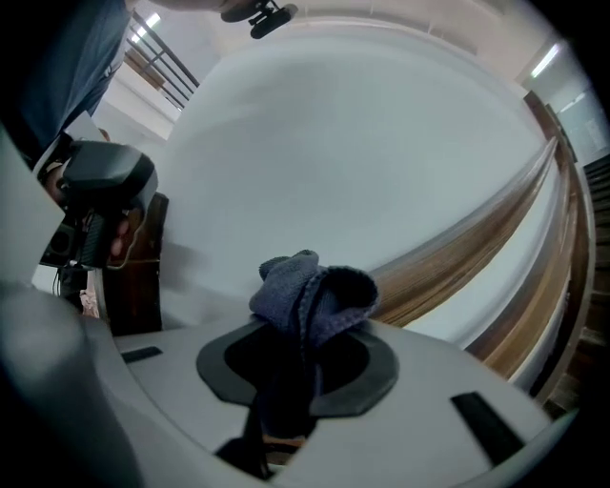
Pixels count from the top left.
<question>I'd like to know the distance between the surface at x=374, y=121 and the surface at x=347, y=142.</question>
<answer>Around 9.2 centimeters.</answer>
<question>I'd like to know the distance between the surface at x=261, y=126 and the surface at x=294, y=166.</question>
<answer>Around 12.1 centimeters.</answer>
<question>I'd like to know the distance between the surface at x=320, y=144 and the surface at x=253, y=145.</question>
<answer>Around 13.7 centimeters.</answer>
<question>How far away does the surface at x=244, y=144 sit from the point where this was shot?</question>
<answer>Around 25.3 centimeters.</answer>
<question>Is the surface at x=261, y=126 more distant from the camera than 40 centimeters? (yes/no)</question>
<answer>No</answer>
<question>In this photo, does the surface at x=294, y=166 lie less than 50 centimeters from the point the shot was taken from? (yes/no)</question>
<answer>Yes</answer>
